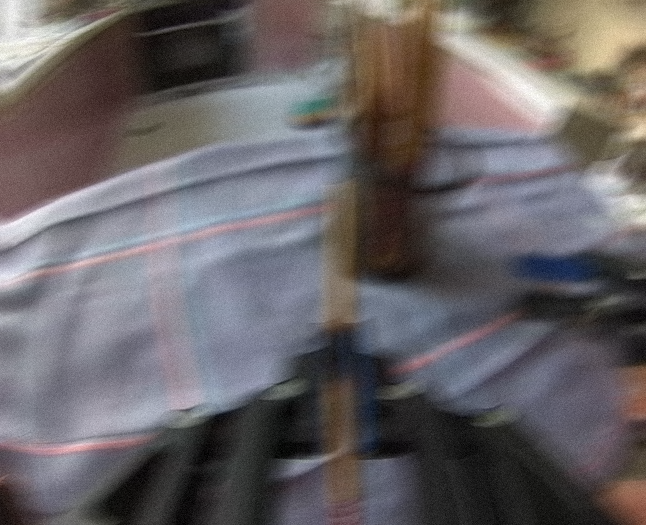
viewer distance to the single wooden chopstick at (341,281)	131 mm
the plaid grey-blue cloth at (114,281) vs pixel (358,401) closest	Pixel (358,401)
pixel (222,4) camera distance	1381 mm
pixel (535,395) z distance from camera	180 mm
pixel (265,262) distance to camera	229 mm
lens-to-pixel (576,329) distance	213 mm
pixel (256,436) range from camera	64 mm
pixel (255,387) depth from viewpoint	175 mm
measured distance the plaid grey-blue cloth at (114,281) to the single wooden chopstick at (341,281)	188 mm
